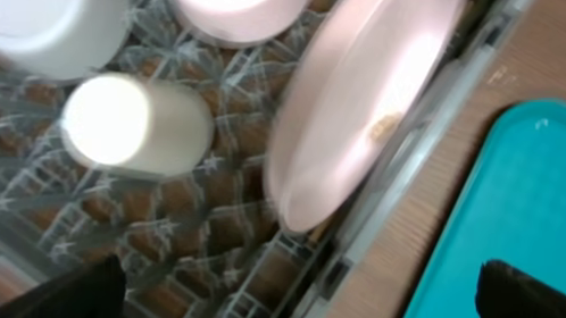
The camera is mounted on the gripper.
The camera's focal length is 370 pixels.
Can you tell how far point [406, 21] is from the camera?

23.3cm

Compute the depth of point [242, 284] in camera coordinates.

32.3cm

Tell me how far into the scene point [238, 94] sits, measured from the camera.

32.5cm

Is point [543, 289] in front of point [201, 75], as seen from the camera? (yes/no)

yes

Less than 49cm from the camera: is that where point [217, 57] is? (yes/no)

yes

What is the distance between point [343, 212] and point [406, 21], measured point to point?

15.0cm

